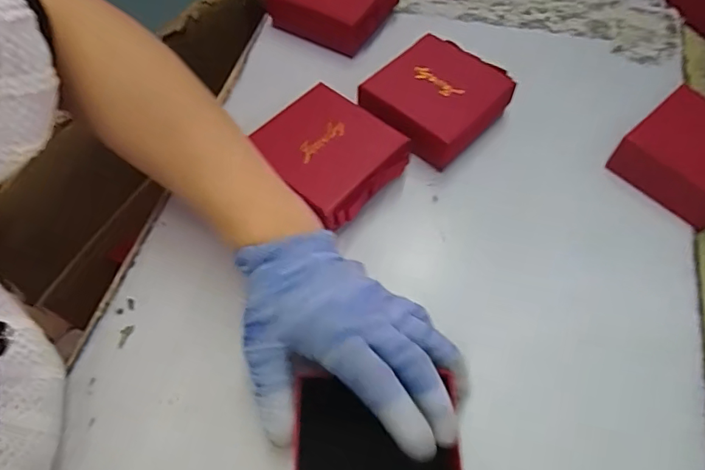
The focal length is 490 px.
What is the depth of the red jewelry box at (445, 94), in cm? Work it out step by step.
Edges: (396, 57), (482, 133)
Real span ≈ 9.2 cm
Span in pixels = sqrt((482 - 396)^2 + (133 - 57)^2) = 115 px
Depth = focal length * real span / span in pixels = 490 * 9.2 / 115 = 39.2 cm
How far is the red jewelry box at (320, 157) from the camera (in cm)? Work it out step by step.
Edges: (293, 101), (377, 194)
Real span ≈ 9.3 cm
Span in pixels = sqrt((377 - 293)^2 + (194 - 101)^2) = 125 px
Depth = focal length * real span / span in pixels = 490 * 9.3 / 125 = 36.5 cm
